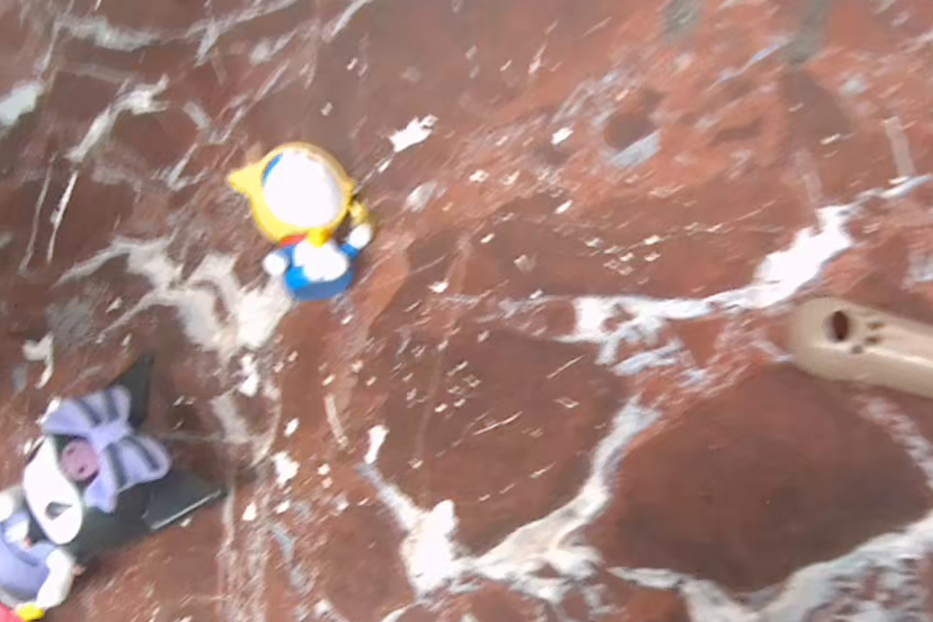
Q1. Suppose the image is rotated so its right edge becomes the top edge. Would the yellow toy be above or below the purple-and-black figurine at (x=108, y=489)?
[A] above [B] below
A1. A

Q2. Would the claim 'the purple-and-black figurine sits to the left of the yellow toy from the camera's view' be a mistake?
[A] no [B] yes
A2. A

